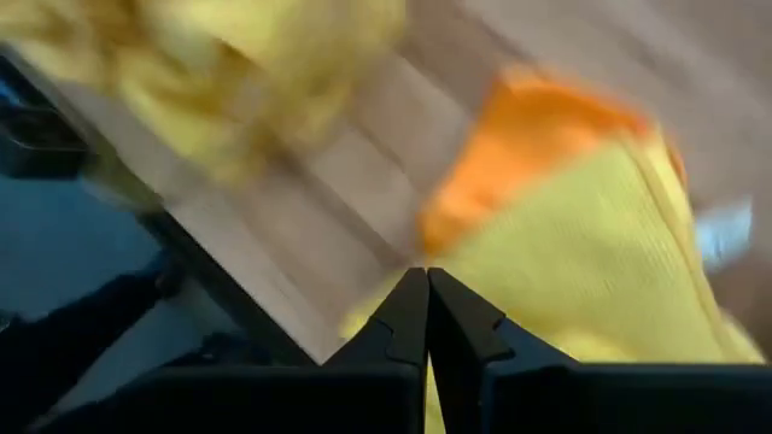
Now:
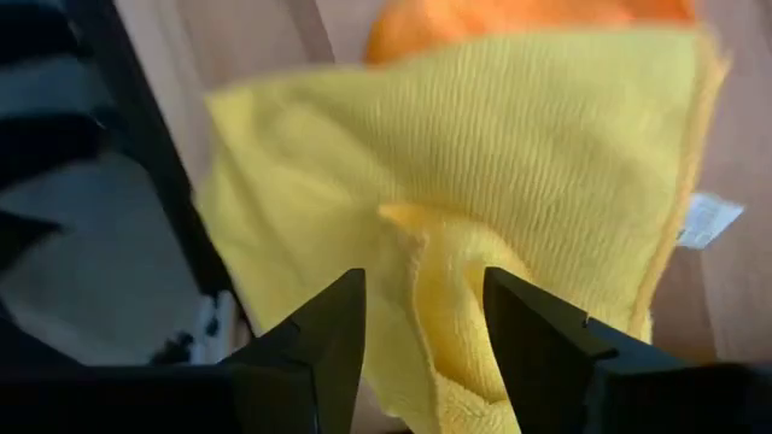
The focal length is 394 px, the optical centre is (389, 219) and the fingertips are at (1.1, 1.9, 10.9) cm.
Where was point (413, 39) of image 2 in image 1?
[449, 229]
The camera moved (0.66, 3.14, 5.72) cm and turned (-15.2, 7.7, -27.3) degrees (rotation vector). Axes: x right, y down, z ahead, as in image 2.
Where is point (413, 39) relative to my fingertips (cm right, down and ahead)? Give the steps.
Match in image 1: (449, 229)
Lens distortion: small
Corrected for the turn = (449, 229) rotated by (15.2, -7.7, 27.3) degrees = (411, 142)
Shift in y = 142 - 39 = 103 px
Pixels from centre = 142 - 219 = -77 px
Depth = (focal length · move down - pixels from centre · move ahead) / shift = (394 · 3.14 - (-77) · 5.72) / 103 = (1237.16 - (-440.44)) / 103 = 1677.6 / 103 = 16.3 cm
Right of the camera = (x - centre x) · depth / focal length = (413 - 389) · 16.3 / 394 = 1.0 cm
Down from the camera = (y - centre y) · depth / focal length = (39 - 219) · 16.3 / 394 = -7.4 cm
From the fingertips = (right, down, depth) - fingertips = (1.0, -7.4, 16.3) - (1.1, 1.9, 10.9) = (-0.1, -9.3, 5.4) cm
Between the fingers? no
